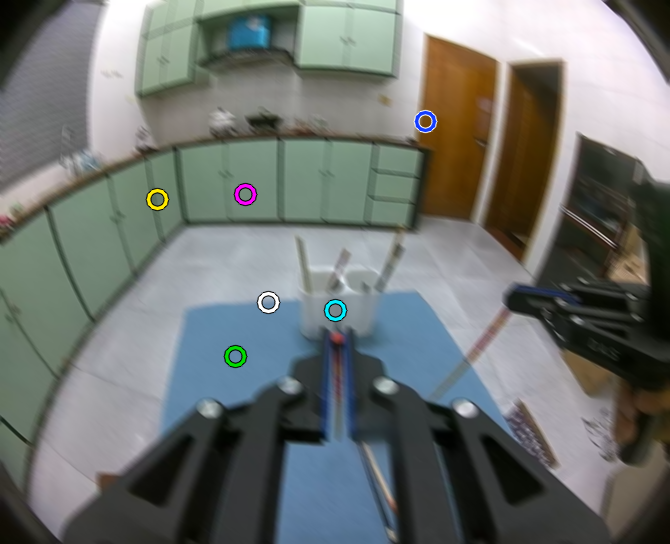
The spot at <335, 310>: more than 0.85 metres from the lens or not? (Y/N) N
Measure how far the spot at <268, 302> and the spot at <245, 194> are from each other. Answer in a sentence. As the crow flies, the spot at <268, 302> to the spot at <245, 194> is 1.72 metres.
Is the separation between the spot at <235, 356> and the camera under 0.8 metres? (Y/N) Y
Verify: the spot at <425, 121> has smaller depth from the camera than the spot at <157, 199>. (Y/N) N
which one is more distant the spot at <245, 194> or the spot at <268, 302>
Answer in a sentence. Comparing how far the spot at <245, 194> and the spot at <268, 302> are from the camera, the farther is the spot at <245, 194>.
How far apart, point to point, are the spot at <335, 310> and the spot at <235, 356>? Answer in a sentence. The actual distance between the spot at <335, 310> and the spot at <235, 356> is close to 0.21 metres.
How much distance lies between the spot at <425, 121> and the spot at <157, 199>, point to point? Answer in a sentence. A straight line from the spot at <425, 121> to the spot at <157, 199> would be 2.53 metres long.
